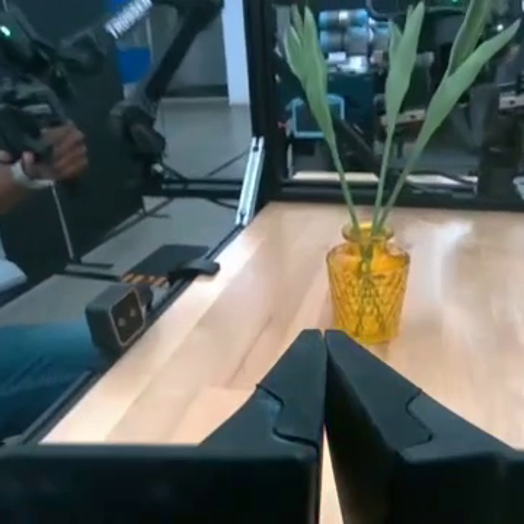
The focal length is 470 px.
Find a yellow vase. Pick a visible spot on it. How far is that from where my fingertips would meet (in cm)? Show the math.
Where the fingertips would meet: at (326, 344), depth ≈ 10.9 cm
Yellow vase: at (367, 262), depth ≈ 40.4 cm
Forward = object depth - fingertip depth = 40.4 - 10.9 = 29.5 cm
Right of the fingertips ≈ 6.4 cm
Down from the fingertips ≈ -2.0 cm
Total distance = sqrt(forward^2 + right^2 + down^2) = sqrt(29.5^2 + 6.4^2 + (-2.0)^2) = 30.3 cm
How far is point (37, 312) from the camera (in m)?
2.159
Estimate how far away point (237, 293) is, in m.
0.516
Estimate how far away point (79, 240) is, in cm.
270.0
